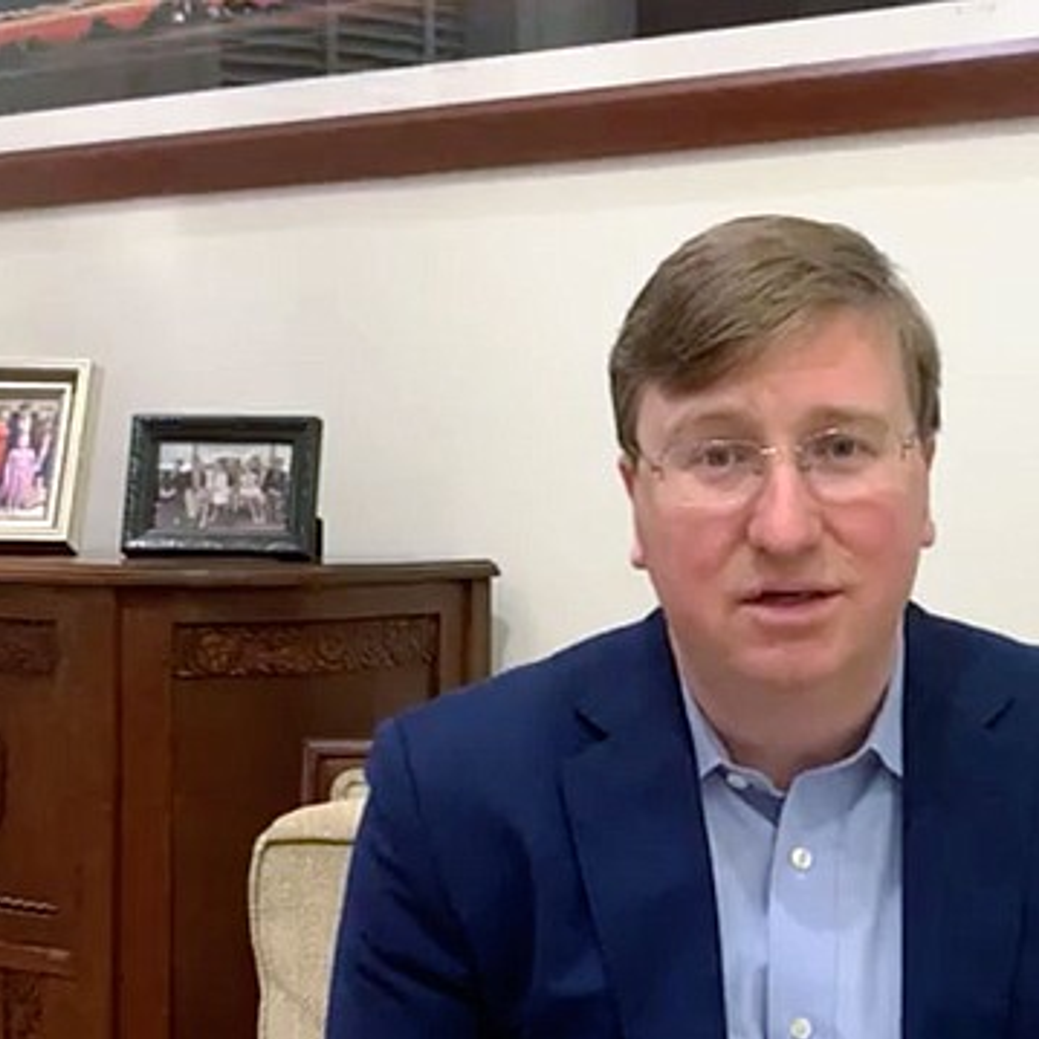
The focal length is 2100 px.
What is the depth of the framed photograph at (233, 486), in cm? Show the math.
Endpoints: (125, 486), (320, 486)
True size ≈ 20.6 cm
Apparent size = 320 - 125 = 195 px
Distance = focal length · true size / apparent size = 2100 · 20.6 / 195 = 221.8 cm
